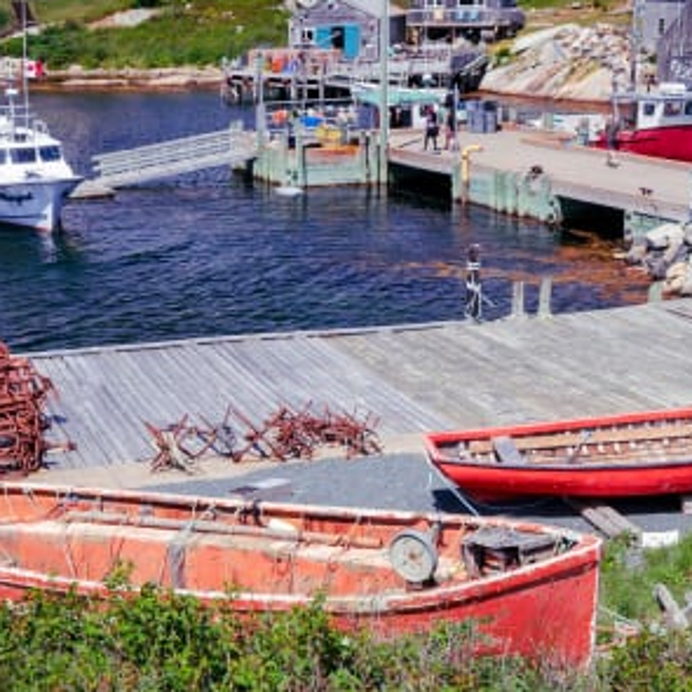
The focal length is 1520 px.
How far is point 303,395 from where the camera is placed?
23.0 m

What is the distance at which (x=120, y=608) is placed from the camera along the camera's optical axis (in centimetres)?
1231

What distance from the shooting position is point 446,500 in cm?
1870

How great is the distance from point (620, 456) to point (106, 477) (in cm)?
653

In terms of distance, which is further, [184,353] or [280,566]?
[184,353]

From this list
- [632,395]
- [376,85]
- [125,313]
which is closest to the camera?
[632,395]

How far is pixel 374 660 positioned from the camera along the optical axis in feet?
38.2

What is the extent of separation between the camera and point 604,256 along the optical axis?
128 feet

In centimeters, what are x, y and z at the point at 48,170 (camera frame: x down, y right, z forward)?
(-541, -917, 4652)

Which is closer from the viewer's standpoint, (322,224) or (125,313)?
(125,313)

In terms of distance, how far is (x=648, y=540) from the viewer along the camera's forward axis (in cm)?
1769

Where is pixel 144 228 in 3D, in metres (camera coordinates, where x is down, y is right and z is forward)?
(-3.56, -6.12, 45.93)

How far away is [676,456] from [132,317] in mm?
17223

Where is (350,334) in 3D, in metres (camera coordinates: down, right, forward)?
(-0.21, 0.08, 26.54)

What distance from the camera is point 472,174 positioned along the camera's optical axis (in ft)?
157

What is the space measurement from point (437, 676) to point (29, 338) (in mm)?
21839

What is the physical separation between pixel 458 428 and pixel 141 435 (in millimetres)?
4451

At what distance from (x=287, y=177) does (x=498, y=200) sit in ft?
30.8

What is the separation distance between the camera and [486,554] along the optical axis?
1498 cm

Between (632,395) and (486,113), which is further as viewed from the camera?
(486,113)

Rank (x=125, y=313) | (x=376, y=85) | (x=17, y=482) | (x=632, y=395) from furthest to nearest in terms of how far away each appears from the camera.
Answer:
(x=376, y=85), (x=125, y=313), (x=632, y=395), (x=17, y=482)

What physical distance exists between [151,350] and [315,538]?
34.4 feet

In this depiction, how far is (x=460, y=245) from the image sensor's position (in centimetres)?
4152
